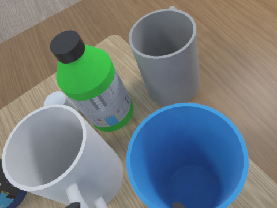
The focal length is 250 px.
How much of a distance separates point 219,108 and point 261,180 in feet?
0.31

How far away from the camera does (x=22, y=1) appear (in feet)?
7.72

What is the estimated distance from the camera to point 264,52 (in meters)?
0.33

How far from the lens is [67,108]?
226 mm

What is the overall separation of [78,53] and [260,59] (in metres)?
0.24

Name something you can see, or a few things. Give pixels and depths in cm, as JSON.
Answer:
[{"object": "mug", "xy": [55, 152], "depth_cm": 28.3}, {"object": "cup", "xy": [187, 158], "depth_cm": 26.2}, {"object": "bottle", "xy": [91, 82], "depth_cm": 24.5}]

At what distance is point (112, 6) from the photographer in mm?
463

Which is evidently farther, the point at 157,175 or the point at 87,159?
the point at 157,175

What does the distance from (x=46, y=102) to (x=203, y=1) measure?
0.981 feet

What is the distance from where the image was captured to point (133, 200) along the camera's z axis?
0.27m

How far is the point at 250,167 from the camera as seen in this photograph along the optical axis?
0.26m

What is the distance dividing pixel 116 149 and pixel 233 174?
0.16 metres

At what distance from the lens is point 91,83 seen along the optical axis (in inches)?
9.68

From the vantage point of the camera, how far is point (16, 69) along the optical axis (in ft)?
1.43

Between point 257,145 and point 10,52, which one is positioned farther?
point 10,52

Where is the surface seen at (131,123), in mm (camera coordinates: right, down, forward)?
(-9, 25, 325)

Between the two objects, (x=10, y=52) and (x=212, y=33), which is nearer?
(x=212, y=33)

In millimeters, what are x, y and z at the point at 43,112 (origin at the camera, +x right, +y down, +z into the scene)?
(-90, 8, 236)
